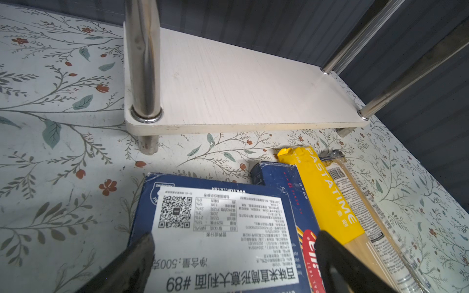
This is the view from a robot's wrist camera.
The lateral correction needed for the outer yellow packet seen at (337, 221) is to the right.
The lateral move that lines the hand up with the wide Barilla box seen at (222, 228) is 8 mm to the left.
Projected onto the approach axis, the distance from the fingertips to the outer yellow packet comes to 106 mm.
Only counting the approach direction, the wide Barilla box seen at (222, 228) is forward of the fingertip plane by 27 mm.
